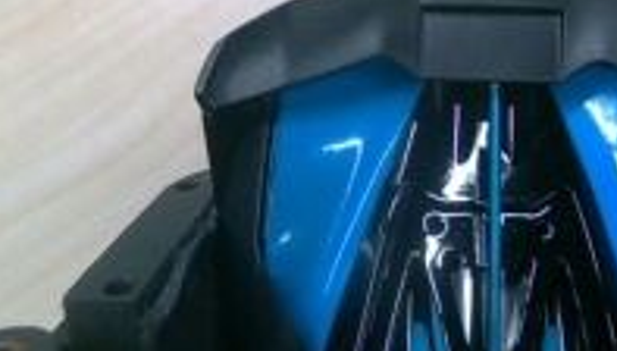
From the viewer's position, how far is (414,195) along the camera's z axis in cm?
7.7

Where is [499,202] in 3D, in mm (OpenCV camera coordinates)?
(22, 3, 76)

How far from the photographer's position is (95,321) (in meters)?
0.07

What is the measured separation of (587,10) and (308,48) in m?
0.03

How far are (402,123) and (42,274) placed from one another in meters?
0.13

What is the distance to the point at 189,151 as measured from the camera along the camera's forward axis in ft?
0.61

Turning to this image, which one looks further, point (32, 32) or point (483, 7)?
point (32, 32)

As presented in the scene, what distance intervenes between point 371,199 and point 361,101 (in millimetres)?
11

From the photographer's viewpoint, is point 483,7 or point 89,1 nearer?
point 483,7

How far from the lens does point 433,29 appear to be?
0.07 metres

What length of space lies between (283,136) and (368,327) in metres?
0.02

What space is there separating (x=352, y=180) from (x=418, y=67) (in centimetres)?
1.5

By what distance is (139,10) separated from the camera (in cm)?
20.5

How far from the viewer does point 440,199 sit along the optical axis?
77mm

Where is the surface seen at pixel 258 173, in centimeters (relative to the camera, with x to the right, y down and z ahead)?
(-0.5, 0.0, 8.1)

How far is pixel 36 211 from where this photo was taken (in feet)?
0.61

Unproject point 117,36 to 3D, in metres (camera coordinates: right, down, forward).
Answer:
(-0.053, -0.040, 0.203)

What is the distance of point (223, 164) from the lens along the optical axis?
3.30 inches

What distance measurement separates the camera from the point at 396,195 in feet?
0.25
